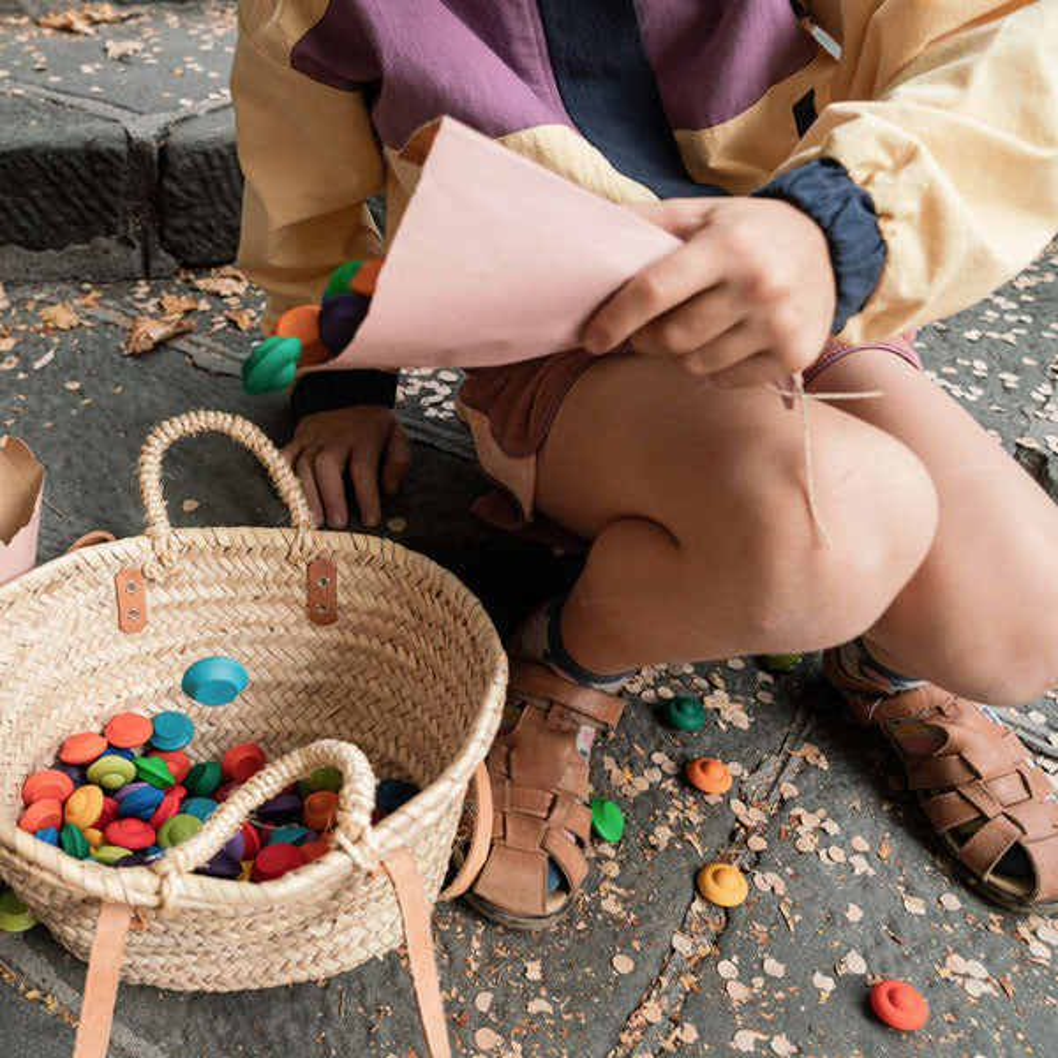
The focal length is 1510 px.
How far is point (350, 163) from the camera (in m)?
0.89
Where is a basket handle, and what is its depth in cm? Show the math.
Position in the image: (270, 787)
Endpoints: (150, 864), (372, 776)
Size in pixels = √((372 - 150)² + (864 - 776)²) = 239 px
True size ≈ 10.5 cm
Distance = focal length · true size / size in pixels = 1510 · 10.5 / 239 = 66.3 cm
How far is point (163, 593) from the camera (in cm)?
83.3
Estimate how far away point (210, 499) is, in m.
0.99
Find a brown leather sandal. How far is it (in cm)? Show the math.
Position in the image: (540, 799)
Endpoints: (519, 926), (558, 679)
Size in pixels = √((558 - 519)² + (926 - 679)²) = 250 px
True size ≈ 13.6 cm
Distance = focal length · true size / size in pixels = 1510 · 13.6 / 250 = 82.1 cm
